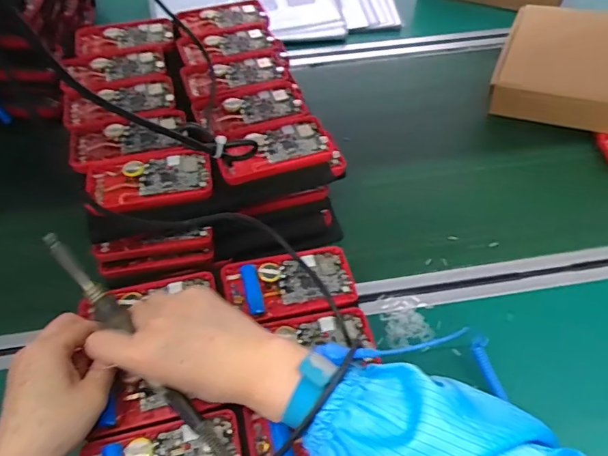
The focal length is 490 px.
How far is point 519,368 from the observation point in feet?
1.66

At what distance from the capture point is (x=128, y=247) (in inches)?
19.66

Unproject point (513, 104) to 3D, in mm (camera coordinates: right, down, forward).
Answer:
(292, -172, 677)

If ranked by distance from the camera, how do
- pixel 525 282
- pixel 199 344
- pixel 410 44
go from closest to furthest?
pixel 199 344
pixel 525 282
pixel 410 44

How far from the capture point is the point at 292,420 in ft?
1.02

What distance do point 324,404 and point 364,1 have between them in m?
0.78

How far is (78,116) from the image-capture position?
0.54 meters

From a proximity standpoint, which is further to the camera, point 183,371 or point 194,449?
point 194,449

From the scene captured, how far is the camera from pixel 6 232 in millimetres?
687

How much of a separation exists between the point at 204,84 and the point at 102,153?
5.74 inches

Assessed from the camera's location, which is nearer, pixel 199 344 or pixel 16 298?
pixel 199 344

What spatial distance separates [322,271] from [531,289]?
0.24m

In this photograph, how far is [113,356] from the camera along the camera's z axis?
0.36 metres

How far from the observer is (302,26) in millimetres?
810

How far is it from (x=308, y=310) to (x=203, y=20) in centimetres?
43.1

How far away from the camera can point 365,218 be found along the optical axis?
637 millimetres

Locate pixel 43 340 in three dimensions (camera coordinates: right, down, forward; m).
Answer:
(-0.198, 0.085, 0.369)

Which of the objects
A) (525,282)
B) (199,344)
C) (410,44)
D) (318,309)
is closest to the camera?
(199,344)

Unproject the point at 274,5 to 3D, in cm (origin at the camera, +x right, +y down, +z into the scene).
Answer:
(-5.2, -38.6, 84.3)

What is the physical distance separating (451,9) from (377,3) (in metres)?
0.16

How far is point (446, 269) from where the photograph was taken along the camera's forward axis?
22.30 inches

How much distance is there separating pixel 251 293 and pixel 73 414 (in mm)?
171

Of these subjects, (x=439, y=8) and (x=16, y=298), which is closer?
(x=16, y=298)
